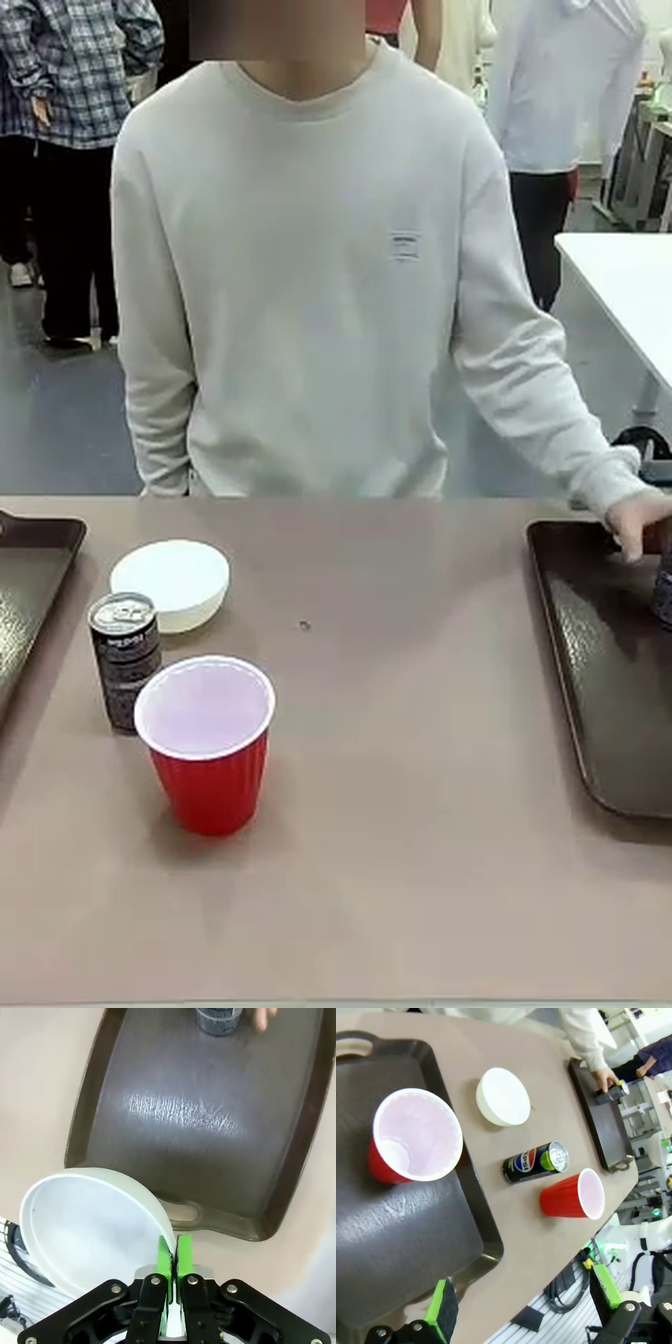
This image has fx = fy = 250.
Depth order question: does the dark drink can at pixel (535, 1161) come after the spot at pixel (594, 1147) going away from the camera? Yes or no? no
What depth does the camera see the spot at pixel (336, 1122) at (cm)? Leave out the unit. 28.2
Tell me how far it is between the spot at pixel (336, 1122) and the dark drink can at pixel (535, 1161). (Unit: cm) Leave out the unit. 30.4
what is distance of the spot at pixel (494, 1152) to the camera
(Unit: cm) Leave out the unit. 47.7
